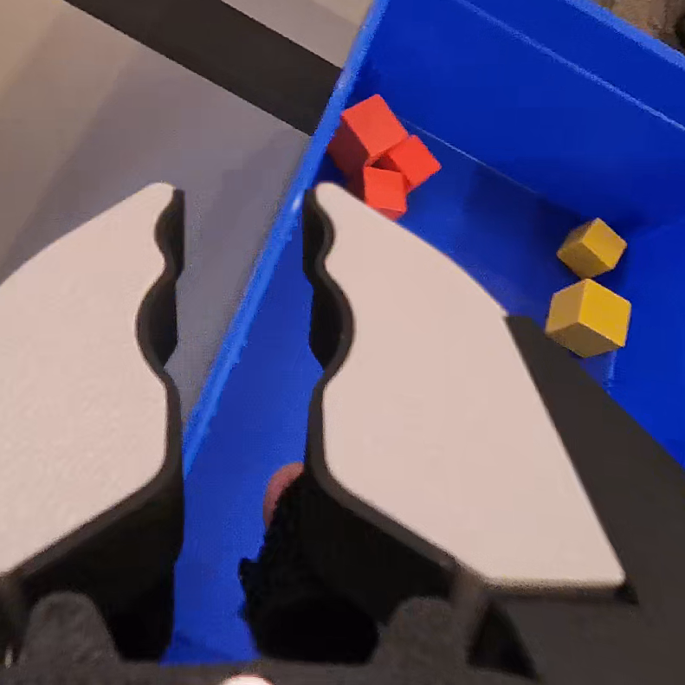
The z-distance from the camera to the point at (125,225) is 10.7 cm.
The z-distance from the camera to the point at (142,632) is 25.4 cm.
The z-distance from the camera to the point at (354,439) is 8.0 cm.
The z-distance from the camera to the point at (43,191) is 27.4 cm.
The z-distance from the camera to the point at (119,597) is 7.6 cm.
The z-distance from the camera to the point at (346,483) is 7.5 cm.
